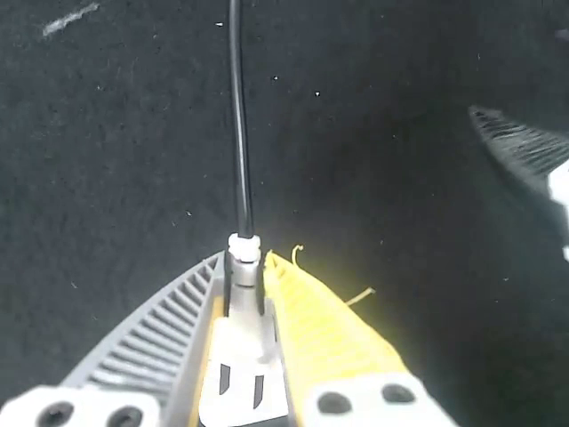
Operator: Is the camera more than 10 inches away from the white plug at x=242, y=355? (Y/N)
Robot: N.
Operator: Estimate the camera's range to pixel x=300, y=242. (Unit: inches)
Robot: 8 inches.
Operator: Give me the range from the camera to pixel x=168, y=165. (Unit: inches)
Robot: 9 inches.
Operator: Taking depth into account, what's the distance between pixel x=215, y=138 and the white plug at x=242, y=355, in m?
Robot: 0.12 metres.
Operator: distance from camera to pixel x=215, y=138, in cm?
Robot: 22 centimetres.
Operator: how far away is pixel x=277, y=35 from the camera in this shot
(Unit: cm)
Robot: 22 centimetres.
